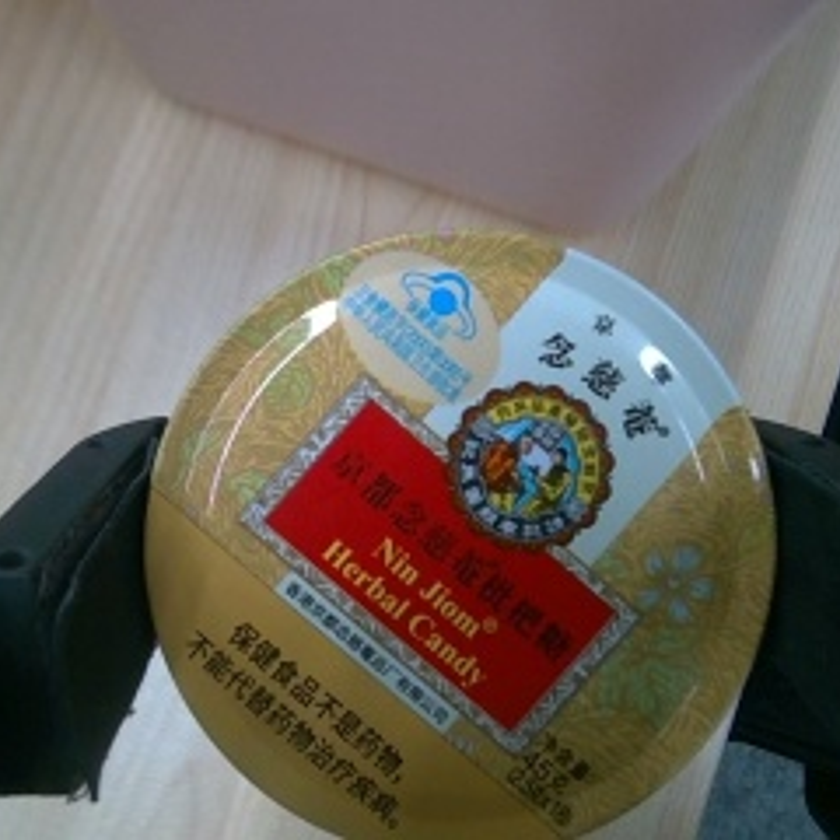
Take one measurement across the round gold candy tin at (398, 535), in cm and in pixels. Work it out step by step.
Physical size ≈ 6.4 cm
Opposite edges: (148, 535), (771, 535)
Apparent size = 771 − 148 = 623 px
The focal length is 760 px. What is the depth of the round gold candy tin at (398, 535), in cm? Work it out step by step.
Depth = focal length × physical size / apparent size = 760 × 6.4 / 623 = 7.8 cm
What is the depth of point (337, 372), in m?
0.077
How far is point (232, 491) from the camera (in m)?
0.078
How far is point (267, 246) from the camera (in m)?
0.206
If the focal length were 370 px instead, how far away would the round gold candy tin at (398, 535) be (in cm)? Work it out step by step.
Depth = focal length × physical size / apparent size = 370 × 6.4 / 623 = 3.8 cm
